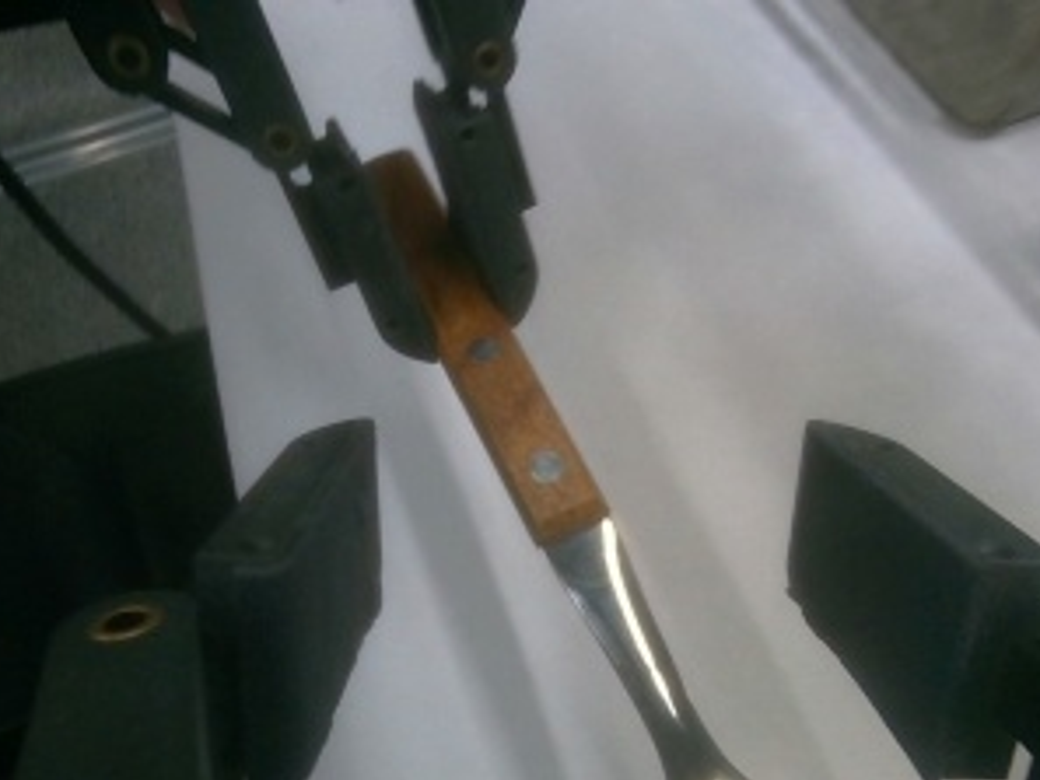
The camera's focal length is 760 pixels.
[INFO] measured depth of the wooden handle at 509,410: 13.0 cm
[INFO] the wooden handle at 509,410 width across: 1.3 cm
